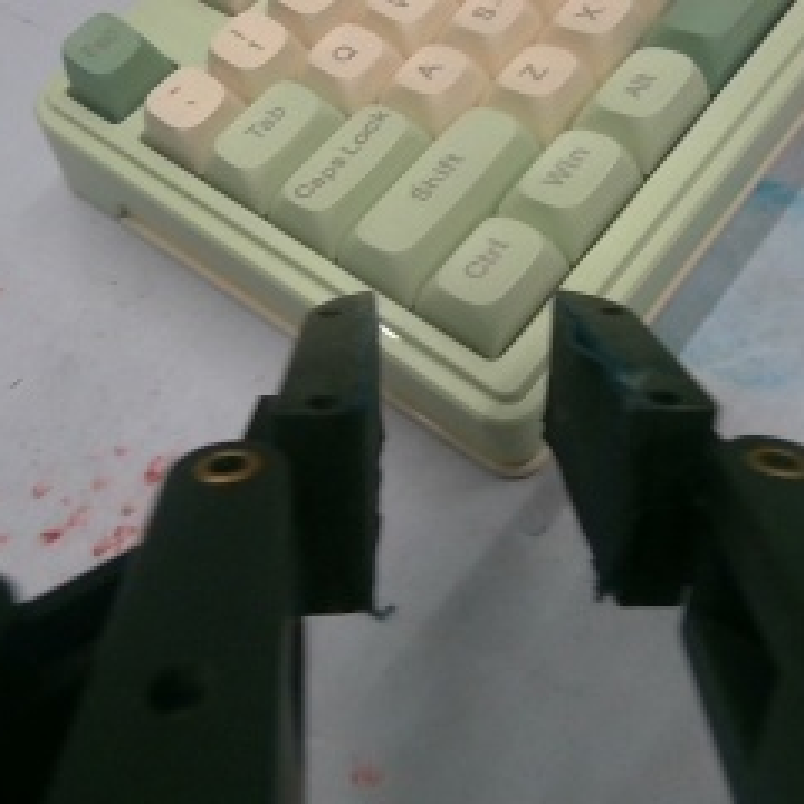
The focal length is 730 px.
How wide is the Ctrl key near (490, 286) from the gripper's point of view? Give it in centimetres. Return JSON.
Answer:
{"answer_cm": 2.3}
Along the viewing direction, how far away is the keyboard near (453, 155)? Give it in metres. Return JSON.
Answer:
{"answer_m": 0.134}
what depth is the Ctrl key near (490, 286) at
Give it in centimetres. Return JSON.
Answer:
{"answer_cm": 12.0}
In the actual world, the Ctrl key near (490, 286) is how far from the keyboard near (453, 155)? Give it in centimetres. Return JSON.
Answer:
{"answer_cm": 3.0}
